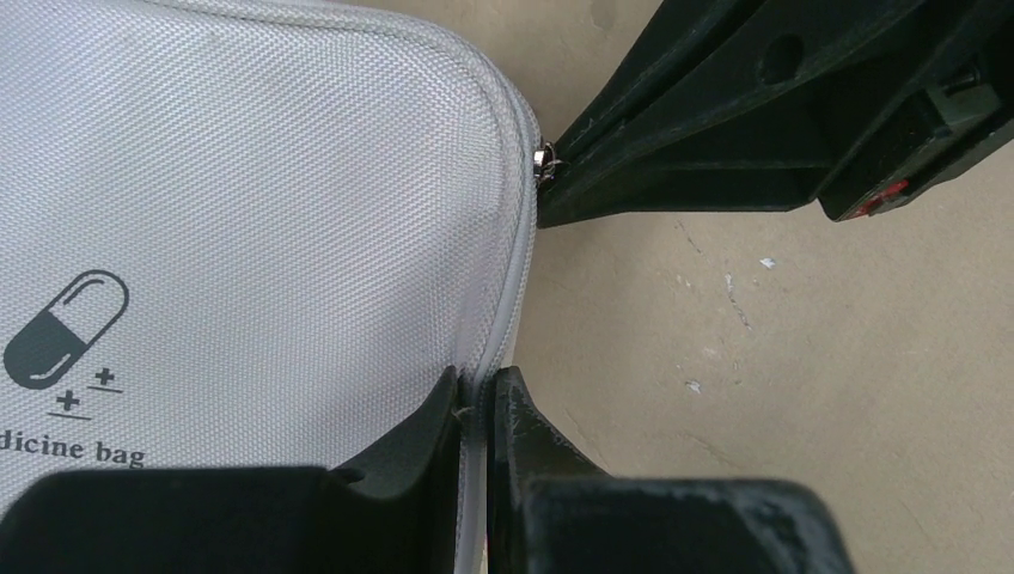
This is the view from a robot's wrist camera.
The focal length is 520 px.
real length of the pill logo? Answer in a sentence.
The longest visible dimension of the pill logo is 4.1 cm.
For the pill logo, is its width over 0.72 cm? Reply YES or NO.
YES
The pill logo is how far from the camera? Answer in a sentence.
From the viewpoint of this photo, the pill logo is 15.4 cm away.
